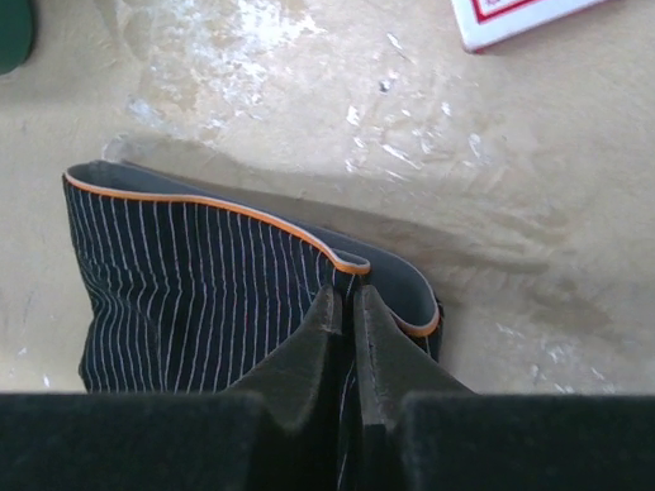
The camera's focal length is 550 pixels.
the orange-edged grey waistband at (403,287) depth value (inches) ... 6
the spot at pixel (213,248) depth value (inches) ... 8
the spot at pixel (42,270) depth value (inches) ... 11
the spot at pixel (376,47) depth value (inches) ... 6
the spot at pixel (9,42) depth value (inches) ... 9
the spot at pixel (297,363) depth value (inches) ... 4
